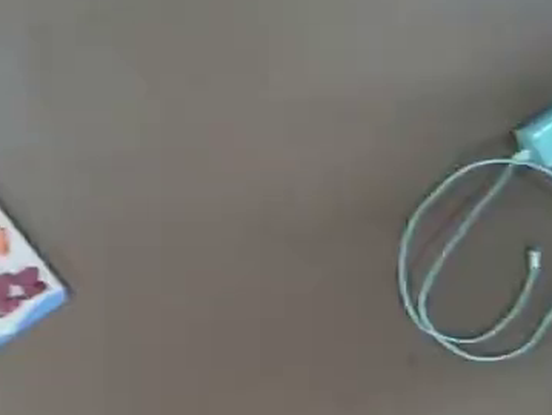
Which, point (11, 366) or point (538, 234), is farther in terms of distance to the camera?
point (538, 234)

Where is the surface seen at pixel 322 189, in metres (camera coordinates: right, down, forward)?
(0.041, -0.015, 0.547)

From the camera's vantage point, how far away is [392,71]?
0.537m

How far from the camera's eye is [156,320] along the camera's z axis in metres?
0.549

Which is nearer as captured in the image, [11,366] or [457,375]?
[11,366]

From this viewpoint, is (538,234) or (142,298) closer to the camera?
(142,298)

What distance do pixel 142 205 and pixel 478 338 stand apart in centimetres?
35.4

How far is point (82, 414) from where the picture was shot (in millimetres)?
556

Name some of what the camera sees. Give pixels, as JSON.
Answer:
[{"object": "coiled cable", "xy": [498, 269]}]

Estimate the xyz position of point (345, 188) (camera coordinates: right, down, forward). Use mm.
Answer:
(62, -16, 550)

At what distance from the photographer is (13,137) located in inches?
19.82

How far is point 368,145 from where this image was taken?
0.546 meters

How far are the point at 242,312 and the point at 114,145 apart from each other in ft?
0.627

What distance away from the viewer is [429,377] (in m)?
0.596

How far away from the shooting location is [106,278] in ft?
1.757

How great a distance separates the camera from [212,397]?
57.0cm

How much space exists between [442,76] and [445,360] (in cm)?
27.4

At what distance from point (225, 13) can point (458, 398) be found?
435 millimetres
